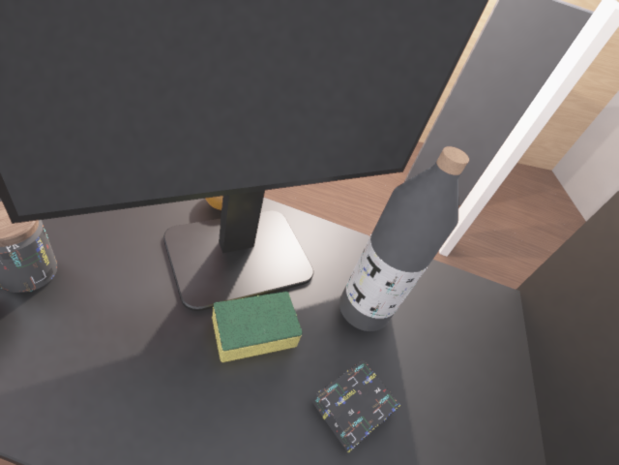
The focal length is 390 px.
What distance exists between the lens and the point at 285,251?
0.68 metres

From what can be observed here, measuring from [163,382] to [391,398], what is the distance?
0.974ft

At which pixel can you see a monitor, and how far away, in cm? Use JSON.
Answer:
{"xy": [216, 114], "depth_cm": 44.3}

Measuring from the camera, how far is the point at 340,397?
51.1cm

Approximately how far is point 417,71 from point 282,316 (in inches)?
15.00

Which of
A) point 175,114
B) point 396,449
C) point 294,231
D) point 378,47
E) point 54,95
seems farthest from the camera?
point 294,231

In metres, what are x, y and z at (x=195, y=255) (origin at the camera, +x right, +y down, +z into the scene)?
(-0.183, 0.037, 0.634)

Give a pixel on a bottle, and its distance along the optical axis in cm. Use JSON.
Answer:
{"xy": [404, 242], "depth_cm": 48.0}

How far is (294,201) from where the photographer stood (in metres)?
2.19

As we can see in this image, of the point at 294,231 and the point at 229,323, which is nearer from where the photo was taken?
the point at 229,323

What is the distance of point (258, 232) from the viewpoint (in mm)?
699

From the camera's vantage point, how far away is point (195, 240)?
654 mm

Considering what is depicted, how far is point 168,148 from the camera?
0.45m

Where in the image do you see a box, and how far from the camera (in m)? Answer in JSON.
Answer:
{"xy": [355, 404], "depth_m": 0.509}

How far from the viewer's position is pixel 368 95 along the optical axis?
1.698ft

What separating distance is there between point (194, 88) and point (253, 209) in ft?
0.74

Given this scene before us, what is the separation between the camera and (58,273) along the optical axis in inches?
22.43

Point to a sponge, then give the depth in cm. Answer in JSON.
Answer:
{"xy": [255, 325], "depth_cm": 54.1}

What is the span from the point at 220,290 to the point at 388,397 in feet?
0.94

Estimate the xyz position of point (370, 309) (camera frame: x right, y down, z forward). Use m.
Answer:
(0.091, 0.113, 0.581)

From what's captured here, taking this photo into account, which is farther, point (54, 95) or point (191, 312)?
point (191, 312)
